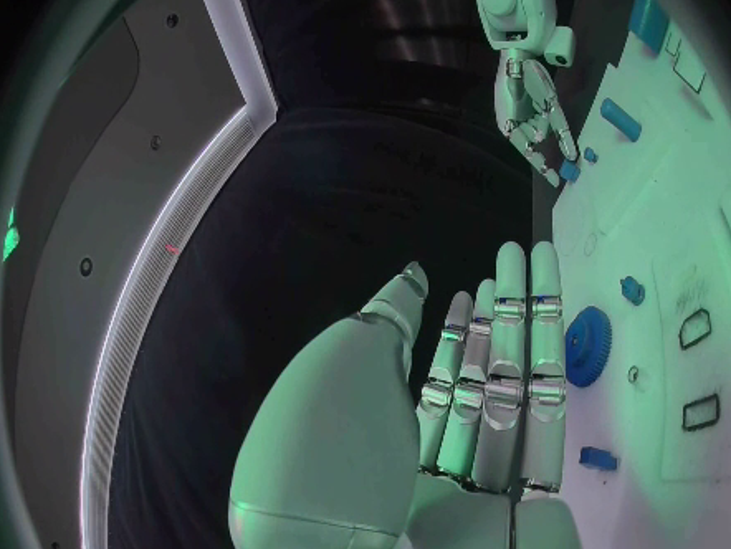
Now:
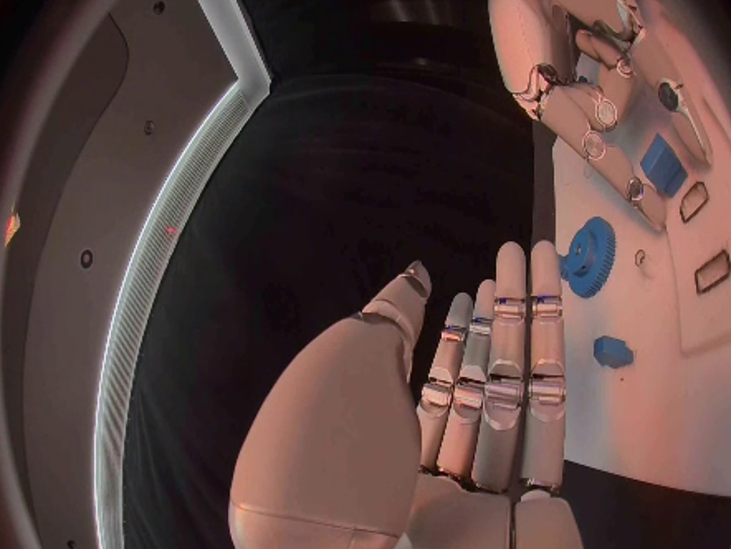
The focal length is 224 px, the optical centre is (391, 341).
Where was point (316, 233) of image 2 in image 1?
[314, 272]
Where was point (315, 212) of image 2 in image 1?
[314, 250]
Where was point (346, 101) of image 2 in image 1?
[350, 137]
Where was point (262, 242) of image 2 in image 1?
[260, 274]
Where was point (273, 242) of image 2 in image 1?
[271, 276]
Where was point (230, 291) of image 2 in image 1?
[226, 320]
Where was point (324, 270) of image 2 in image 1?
[321, 311]
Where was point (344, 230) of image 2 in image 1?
[342, 272]
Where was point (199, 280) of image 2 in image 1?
[196, 303]
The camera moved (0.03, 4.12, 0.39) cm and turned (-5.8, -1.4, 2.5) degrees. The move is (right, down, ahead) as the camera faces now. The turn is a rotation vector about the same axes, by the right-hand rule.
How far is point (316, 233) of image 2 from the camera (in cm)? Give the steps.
In image 1: (314, 272)
Lens distortion: too large to triangulate
Estimated depth ≈ 66.5 cm
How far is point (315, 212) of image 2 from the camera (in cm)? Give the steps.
In image 1: (314, 250)
Lens distortion: too large to triangulate
Estimated depth ≈ 68.2 cm
